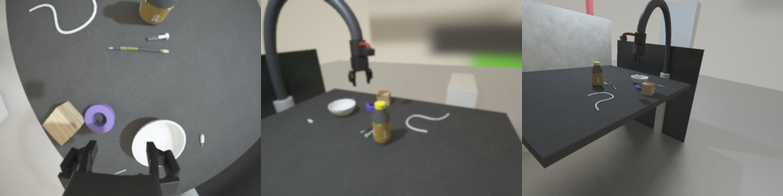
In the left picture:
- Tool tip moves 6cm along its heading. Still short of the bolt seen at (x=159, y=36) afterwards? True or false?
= True.
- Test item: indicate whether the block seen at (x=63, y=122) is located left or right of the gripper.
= left
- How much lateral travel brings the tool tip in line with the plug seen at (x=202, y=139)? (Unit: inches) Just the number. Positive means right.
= +7.9
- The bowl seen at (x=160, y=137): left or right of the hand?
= right
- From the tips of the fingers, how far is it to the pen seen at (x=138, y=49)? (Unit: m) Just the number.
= 0.184
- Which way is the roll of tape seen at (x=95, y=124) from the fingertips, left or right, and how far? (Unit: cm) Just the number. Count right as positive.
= -6.2
